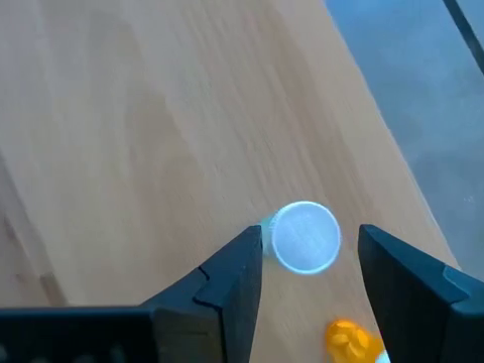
### Is the gripper located left or right of the orange bottle at pixel 355,347 in the camera view?
(A) left
(B) right
A

### From what you can see on screen, is the white cap at pixel 301,257 up or down from the orange bottle at pixel 355,347?
(A) down
(B) up
B

### Suppose the white cap at pixel 301,257 doesn't move. Would the orange bottle at pixel 355,347 have to travel farther from the camera or closer to the camera to reach it?
(A) closer
(B) farther
A

